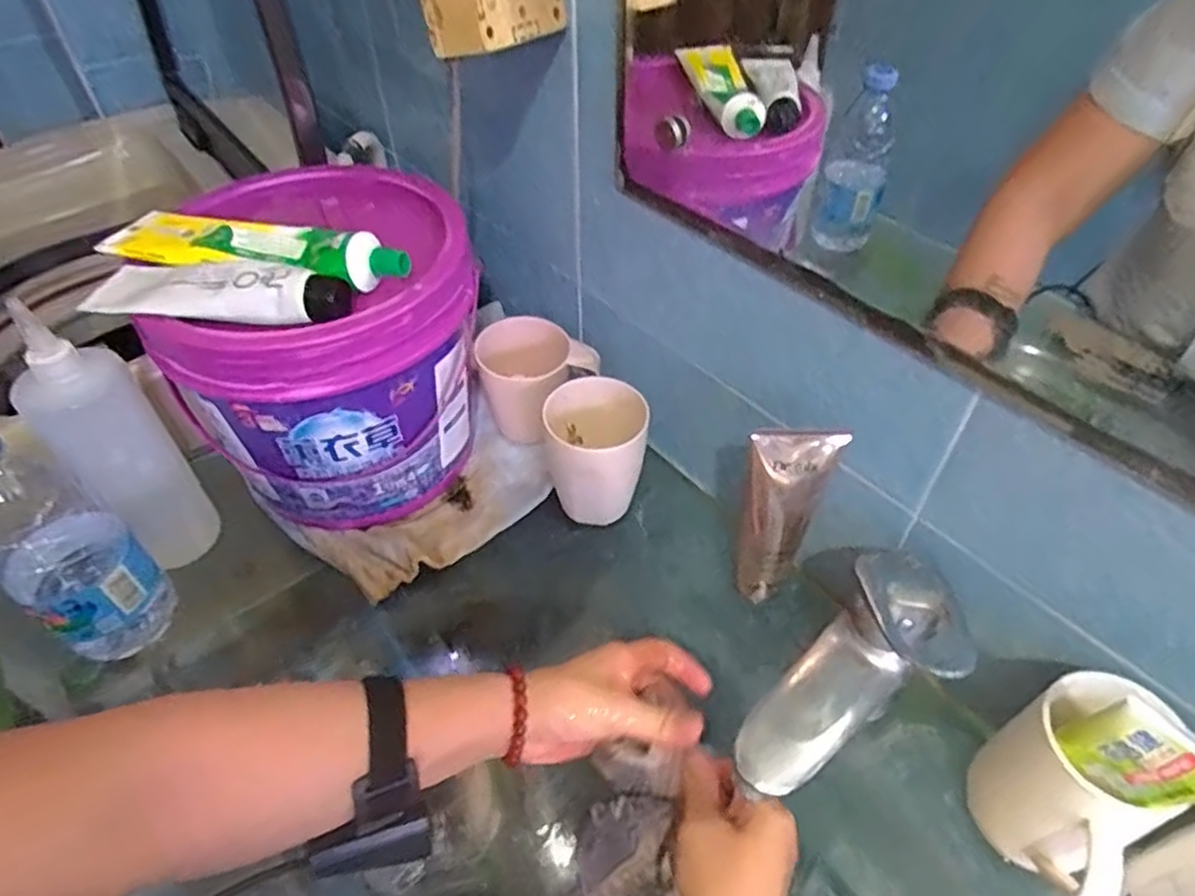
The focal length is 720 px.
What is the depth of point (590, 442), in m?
0.516
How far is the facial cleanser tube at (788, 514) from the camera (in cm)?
48.4
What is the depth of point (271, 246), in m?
0.455
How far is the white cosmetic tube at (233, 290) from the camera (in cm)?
44.1
